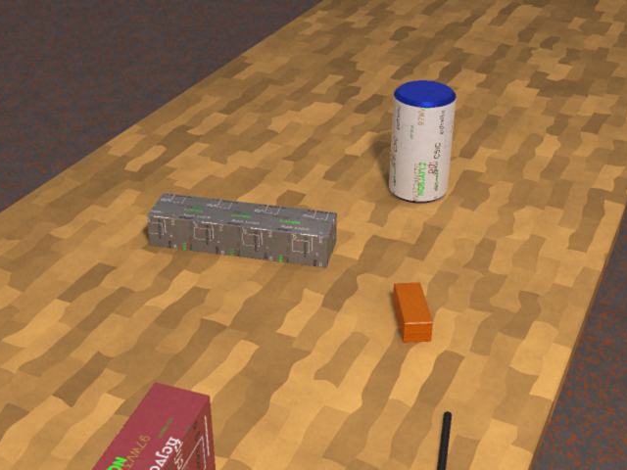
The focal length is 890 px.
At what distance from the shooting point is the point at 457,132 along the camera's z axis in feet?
3.74

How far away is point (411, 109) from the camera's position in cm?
92.8

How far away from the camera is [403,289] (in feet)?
2.66

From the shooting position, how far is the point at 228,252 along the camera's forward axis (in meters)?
0.90

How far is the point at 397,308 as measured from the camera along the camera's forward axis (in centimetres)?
80.7

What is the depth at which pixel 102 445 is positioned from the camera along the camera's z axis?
67.5 cm

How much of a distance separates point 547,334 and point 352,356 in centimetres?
17.7

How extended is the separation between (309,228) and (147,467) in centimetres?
38.4

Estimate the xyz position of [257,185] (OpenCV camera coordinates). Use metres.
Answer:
(-0.065, -0.057, 1.022)

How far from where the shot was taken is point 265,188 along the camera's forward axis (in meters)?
1.02

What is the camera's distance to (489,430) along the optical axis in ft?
2.27

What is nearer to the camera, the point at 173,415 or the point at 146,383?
the point at 173,415

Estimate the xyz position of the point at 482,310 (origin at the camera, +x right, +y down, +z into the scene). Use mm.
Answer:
(156, 70, 821)

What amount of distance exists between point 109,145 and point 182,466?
632mm

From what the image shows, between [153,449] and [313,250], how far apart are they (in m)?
0.36

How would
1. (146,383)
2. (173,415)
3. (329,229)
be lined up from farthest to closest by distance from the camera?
(329,229) > (146,383) > (173,415)

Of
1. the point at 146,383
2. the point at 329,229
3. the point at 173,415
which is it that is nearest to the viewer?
the point at 173,415

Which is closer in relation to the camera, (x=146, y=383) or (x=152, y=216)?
(x=146, y=383)

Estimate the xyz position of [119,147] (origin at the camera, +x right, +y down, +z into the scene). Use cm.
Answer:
(-24.4, -11.0, 110.5)

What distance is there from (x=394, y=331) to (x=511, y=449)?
16.3 cm

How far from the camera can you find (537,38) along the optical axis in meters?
1.44

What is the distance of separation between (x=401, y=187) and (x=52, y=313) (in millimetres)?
398

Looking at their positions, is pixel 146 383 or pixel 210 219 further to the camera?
pixel 210 219
